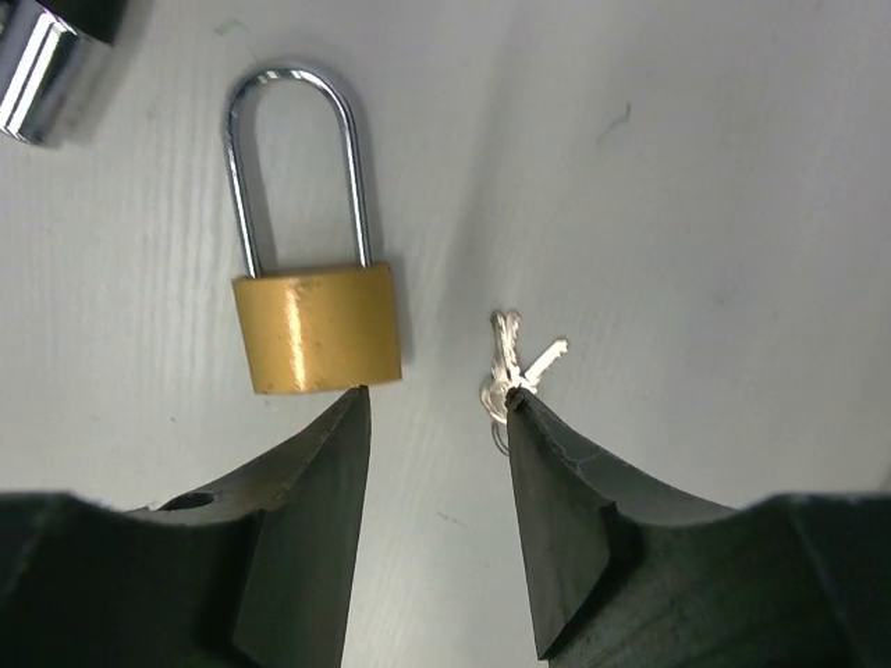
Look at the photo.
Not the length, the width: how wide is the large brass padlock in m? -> Measured across, the large brass padlock comes to 0.047 meters.
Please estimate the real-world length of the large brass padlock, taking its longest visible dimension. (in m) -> In real life, the large brass padlock is about 0.114 meters long.
